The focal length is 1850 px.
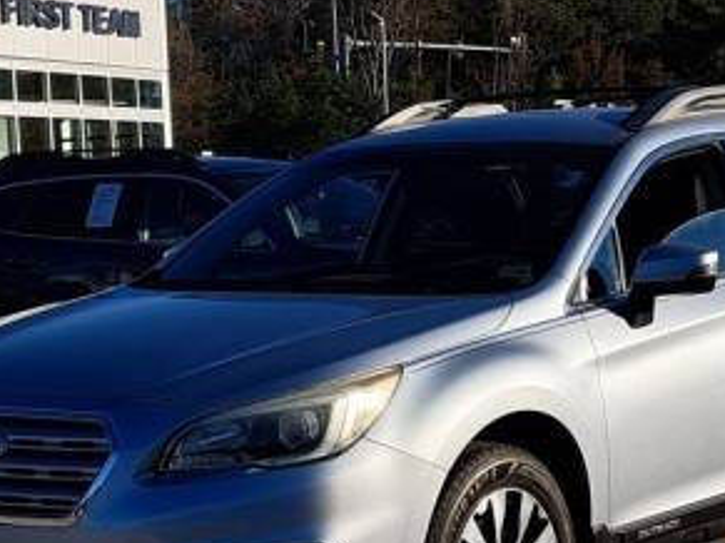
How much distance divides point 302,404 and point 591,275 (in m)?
1.32

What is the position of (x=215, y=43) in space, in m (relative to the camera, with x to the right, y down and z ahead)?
(-5.37, -8.31, 68.45)

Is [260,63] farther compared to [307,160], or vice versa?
[260,63]

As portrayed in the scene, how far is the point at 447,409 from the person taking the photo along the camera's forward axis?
16.5 ft

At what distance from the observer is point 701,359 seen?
5.95 meters

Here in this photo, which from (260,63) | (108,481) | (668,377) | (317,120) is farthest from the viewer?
(260,63)

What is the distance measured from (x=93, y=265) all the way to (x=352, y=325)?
19.6 feet

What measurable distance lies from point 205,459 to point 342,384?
1.36 feet

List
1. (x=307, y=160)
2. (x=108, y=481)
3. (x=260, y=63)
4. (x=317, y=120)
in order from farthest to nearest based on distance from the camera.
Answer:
(x=260, y=63) → (x=317, y=120) → (x=307, y=160) → (x=108, y=481)

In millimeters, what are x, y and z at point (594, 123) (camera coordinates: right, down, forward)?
(798, -509, 6398)

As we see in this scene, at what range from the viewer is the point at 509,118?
6.76m

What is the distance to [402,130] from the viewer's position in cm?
688

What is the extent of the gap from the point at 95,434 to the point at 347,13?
37417 mm

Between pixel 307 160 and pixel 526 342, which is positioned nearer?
pixel 526 342

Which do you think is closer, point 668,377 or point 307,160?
point 668,377

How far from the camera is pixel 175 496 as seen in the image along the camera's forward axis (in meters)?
4.72

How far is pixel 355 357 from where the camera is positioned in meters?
5.00

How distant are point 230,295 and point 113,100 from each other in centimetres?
3887

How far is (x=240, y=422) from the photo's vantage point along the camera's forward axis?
15.8ft

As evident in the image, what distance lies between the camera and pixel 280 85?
35.7m

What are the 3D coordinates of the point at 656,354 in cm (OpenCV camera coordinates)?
(92, 26, 579)

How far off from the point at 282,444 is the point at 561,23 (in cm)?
5398

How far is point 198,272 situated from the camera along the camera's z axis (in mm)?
6419
